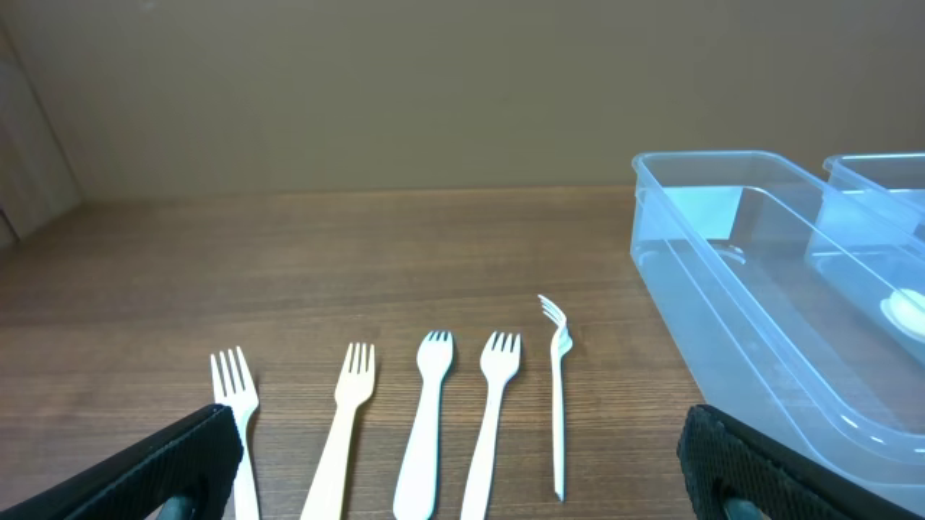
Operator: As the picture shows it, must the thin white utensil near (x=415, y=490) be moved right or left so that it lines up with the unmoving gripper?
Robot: right
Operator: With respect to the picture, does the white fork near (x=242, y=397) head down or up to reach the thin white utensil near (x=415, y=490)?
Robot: down
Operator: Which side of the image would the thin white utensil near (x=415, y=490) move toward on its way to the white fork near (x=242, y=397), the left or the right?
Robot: left
